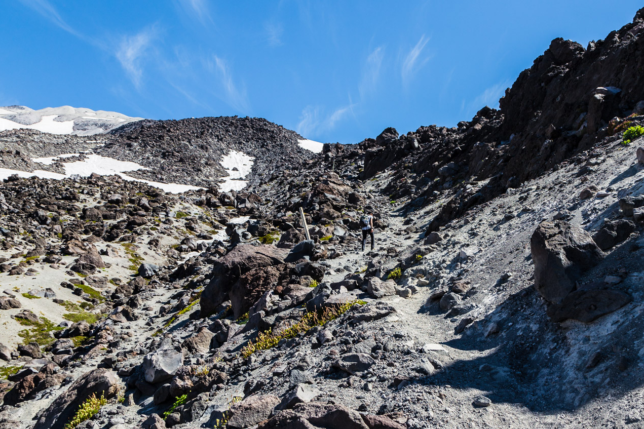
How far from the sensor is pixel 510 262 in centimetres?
1617

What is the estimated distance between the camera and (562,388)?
9.79 meters

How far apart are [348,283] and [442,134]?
173 feet

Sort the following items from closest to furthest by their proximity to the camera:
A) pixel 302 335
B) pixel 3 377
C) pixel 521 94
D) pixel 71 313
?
pixel 302 335 → pixel 3 377 → pixel 71 313 → pixel 521 94

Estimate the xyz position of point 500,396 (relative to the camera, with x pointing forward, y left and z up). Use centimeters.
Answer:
(1017, -380, -386)

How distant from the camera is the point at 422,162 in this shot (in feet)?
184

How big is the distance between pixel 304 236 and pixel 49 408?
66.3ft

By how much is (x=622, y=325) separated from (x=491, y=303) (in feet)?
15.6

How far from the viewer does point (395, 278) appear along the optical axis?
20.5 m

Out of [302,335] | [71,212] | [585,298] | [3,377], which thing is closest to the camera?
[585,298]

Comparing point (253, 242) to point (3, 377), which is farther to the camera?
point (253, 242)

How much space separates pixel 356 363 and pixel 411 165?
161ft

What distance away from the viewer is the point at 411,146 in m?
66.9

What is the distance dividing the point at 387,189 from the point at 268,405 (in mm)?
46058

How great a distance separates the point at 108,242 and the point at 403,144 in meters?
39.6

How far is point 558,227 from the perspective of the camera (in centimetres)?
1279

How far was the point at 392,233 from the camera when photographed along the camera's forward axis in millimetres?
35886

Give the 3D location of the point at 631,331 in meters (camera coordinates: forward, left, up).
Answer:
(9.65, -6.39, -2.42)

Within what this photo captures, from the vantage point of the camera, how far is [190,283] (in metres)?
34.9

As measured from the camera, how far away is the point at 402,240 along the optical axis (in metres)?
33.2

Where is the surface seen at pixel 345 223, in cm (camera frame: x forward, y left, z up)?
(4085, -209, -70)

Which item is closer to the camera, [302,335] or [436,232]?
[302,335]

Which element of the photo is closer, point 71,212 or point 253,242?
point 253,242
